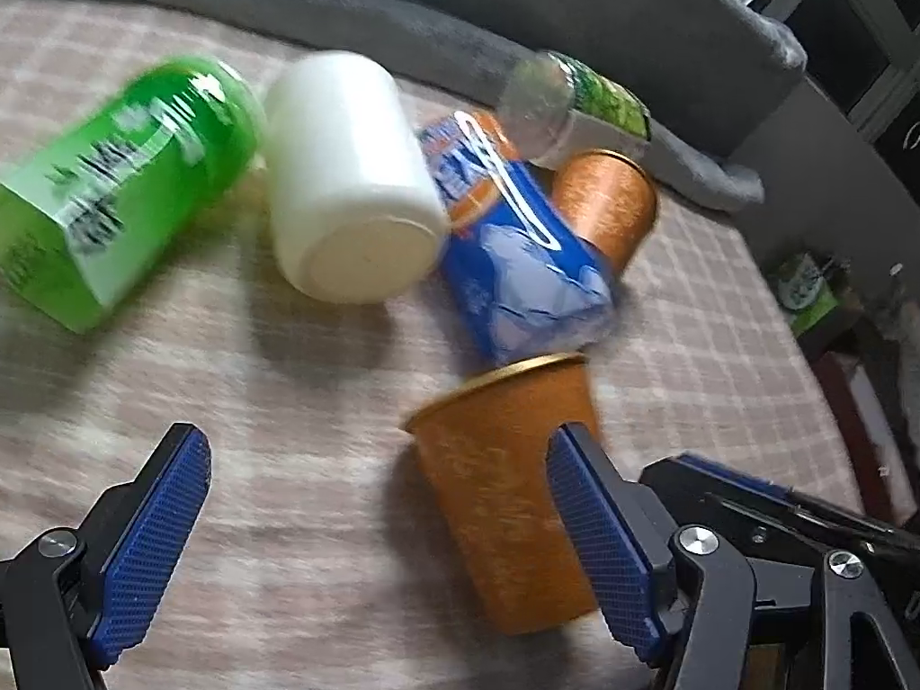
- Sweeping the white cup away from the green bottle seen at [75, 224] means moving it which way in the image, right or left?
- Right.
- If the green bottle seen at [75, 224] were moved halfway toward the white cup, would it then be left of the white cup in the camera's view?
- Yes.
